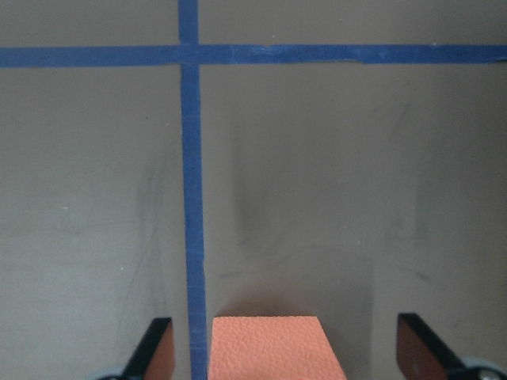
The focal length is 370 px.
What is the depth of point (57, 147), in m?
0.191
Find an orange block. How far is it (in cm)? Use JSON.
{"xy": [252, 347], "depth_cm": 17.6}
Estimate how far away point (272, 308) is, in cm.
20.8
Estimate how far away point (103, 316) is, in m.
0.204
